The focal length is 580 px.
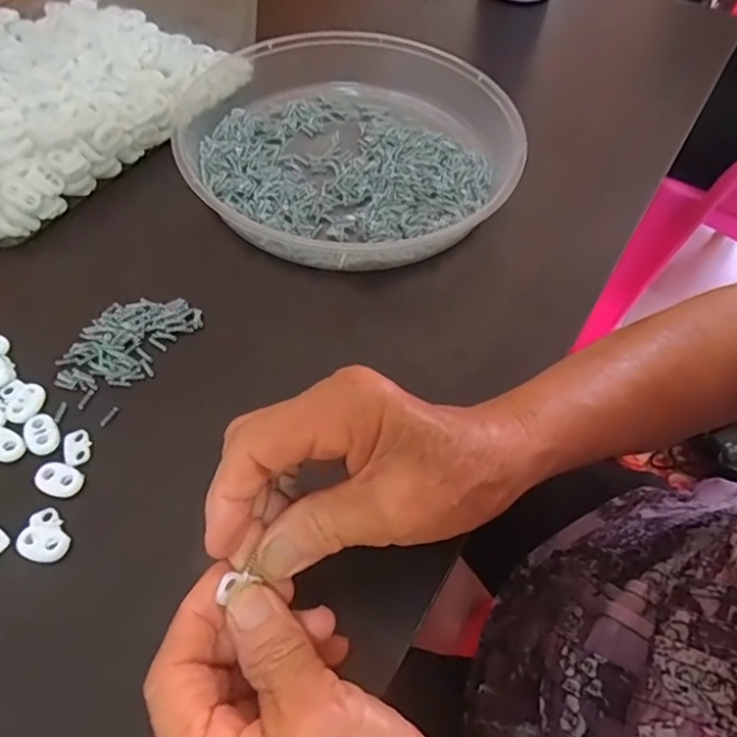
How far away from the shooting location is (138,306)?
0.343 metres

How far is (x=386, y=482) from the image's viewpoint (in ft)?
0.651

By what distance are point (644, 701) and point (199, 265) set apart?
1.083 feet

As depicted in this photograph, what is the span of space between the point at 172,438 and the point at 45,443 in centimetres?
6.0

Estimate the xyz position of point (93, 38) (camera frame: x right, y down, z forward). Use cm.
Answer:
(-22.4, -26.9, 47.3)

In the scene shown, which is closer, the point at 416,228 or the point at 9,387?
the point at 9,387

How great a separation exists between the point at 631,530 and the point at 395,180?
281mm

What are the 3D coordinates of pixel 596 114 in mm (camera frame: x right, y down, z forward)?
(286, -318, 726)

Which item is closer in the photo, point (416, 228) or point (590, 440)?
point (590, 440)

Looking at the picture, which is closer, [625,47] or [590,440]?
[590,440]

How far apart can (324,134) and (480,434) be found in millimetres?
317

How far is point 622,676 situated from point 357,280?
25.4 centimetres

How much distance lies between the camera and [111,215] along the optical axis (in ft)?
1.295

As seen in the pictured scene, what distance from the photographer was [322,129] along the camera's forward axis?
450 millimetres

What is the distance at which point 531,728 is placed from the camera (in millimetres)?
306

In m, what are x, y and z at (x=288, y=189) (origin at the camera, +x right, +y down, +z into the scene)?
(-0.055, -0.124, 0.402)

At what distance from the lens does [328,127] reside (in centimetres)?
45.3

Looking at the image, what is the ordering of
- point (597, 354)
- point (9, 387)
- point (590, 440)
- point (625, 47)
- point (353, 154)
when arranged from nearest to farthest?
point (590, 440), point (597, 354), point (9, 387), point (353, 154), point (625, 47)

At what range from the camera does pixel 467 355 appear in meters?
0.341

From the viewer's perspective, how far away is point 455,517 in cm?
20.5

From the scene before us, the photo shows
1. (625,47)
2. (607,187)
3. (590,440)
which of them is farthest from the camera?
(607,187)

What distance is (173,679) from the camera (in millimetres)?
182

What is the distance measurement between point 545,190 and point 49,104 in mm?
663
